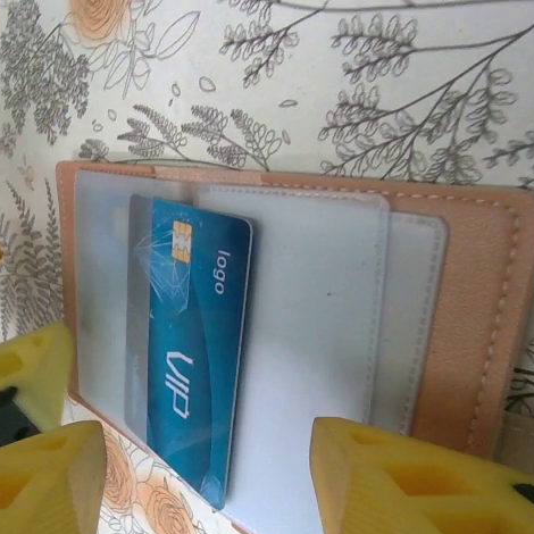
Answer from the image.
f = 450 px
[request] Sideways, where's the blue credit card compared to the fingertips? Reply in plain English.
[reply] In the left-right direction, the blue credit card is displaced from the claw by 0.5 cm to the left.
